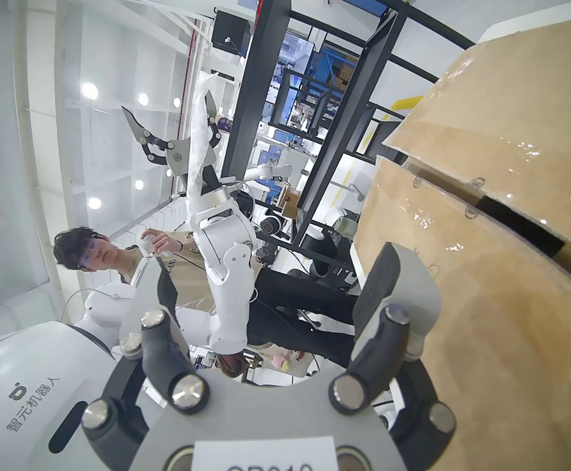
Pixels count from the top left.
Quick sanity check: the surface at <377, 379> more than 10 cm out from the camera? no
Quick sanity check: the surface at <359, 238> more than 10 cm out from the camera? yes
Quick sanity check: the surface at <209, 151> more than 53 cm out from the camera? no
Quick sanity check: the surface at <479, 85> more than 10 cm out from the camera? yes
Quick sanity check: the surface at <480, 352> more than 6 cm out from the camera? yes
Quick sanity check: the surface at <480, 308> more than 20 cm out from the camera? no
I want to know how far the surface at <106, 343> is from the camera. 40.9 cm or so.
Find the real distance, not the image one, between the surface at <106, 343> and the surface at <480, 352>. It comes to 55.6 cm.
